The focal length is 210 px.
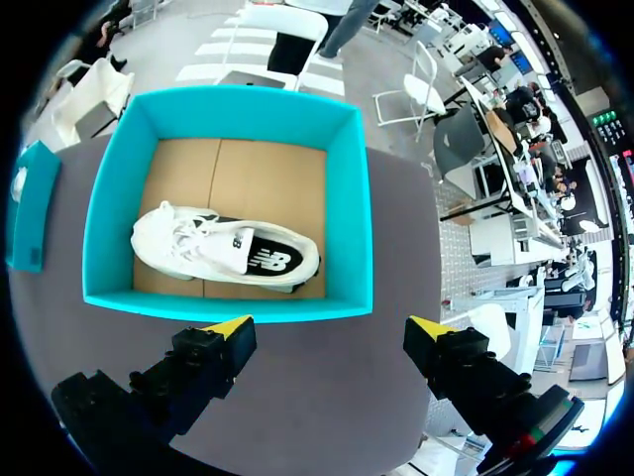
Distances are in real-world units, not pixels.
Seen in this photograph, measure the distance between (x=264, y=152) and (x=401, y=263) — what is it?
1.193 feet

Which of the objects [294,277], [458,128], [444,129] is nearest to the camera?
[294,277]

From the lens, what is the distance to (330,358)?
1.136 ft

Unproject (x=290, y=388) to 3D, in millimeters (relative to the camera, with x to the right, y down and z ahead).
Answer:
(-74, 263, 310)

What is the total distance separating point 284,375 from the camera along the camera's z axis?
0.311 meters

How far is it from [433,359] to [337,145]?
35.1 centimetres

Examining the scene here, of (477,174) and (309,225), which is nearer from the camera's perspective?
(309,225)

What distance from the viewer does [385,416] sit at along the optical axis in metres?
0.370

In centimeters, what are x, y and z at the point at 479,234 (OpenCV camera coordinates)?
(144.9, -9.3, 166.6)

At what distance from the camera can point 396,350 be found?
40.1 cm

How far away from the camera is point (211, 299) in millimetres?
265

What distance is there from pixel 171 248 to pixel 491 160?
300.8 cm

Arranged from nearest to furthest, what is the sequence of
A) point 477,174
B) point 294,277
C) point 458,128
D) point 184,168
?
point 294,277, point 184,168, point 458,128, point 477,174

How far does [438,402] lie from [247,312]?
7.356 ft

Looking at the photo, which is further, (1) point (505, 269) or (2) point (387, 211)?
(1) point (505, 269)

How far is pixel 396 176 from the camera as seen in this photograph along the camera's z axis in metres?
0.475

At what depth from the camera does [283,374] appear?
31.1cm

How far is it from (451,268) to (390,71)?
236.5 cm

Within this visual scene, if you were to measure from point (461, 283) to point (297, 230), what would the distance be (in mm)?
1859

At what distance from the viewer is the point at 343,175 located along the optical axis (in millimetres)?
316

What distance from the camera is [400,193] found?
0.470m

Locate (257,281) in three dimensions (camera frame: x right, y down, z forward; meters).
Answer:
(-0.087, 0.043, 0.231)

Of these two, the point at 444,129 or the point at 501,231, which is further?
the point at 501,231
